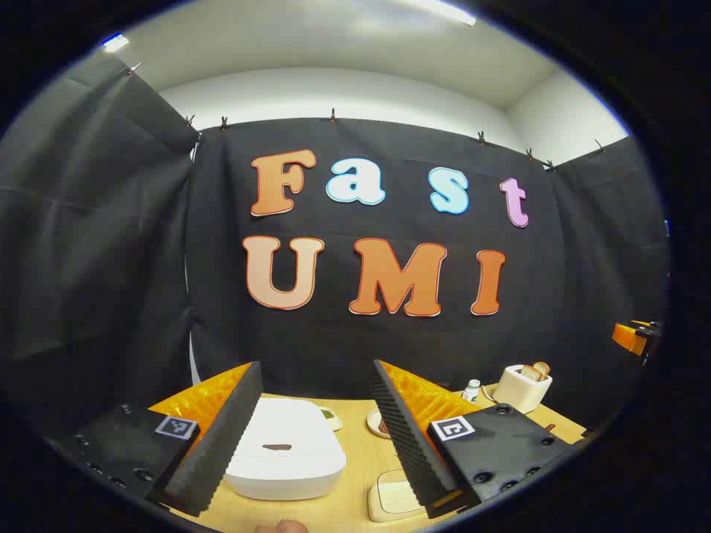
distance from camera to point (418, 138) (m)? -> about 0.874m
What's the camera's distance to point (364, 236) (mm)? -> about 859mm
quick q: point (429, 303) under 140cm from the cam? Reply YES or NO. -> YES
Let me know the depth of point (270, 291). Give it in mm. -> about 838mm
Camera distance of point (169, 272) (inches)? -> about 28.1in
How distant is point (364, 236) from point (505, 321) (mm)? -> about 713mm
